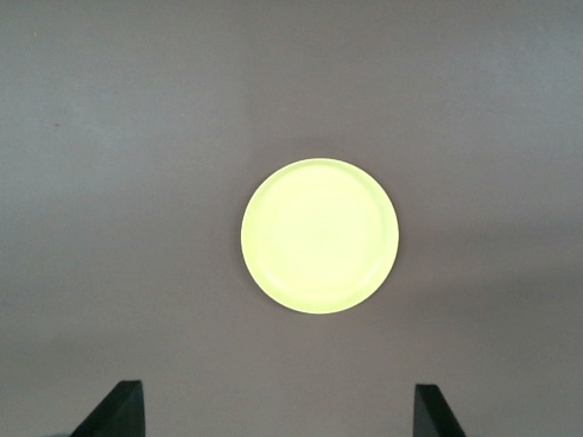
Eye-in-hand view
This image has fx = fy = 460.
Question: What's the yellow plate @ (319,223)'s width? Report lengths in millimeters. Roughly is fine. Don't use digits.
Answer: one hundred eighty-five millimetres

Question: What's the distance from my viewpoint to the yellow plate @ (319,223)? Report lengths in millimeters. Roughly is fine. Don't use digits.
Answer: five hundred forty-six millimetres

